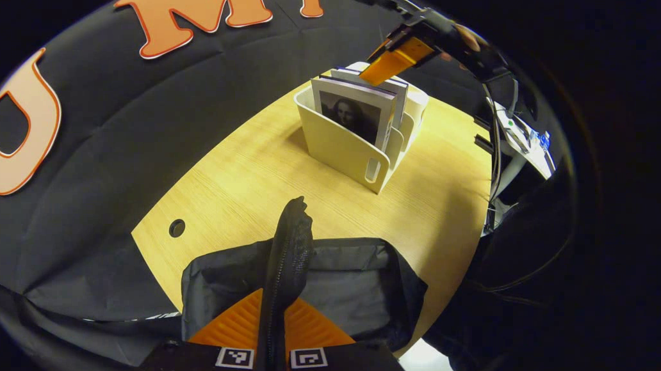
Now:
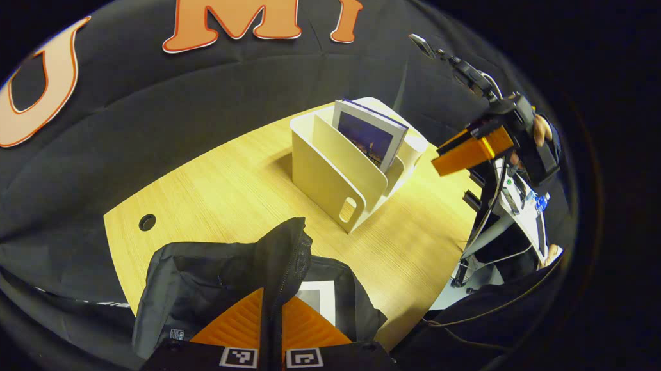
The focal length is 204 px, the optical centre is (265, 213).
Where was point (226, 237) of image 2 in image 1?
[259, 223]
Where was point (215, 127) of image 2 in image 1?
[218, 120]
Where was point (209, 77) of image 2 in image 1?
[197, 72]
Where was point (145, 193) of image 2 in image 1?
[167, 200]
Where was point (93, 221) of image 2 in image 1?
[123, 241]
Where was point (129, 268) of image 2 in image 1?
[171, 276]
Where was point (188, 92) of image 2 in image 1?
[181, 92]
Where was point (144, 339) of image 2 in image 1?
hidden
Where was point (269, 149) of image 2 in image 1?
[278, 128]
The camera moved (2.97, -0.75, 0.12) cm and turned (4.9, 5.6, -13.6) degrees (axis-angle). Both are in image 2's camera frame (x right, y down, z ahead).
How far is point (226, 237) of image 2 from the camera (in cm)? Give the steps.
In image 1: (259, 223)
Lens distortion: small
Corrected for the turn = (259, 223) rotated by (-4.9, -5.6, 13.6) degrees = (235, 237)
Shift in x = 235 - 226 = 9 px, too small to triangulate
Depth ~ 48.7 cm
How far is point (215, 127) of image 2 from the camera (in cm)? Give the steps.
In image 1: (218, 120)
Lens distortion: too large to triangulate
Depth ~ 58.0 cm
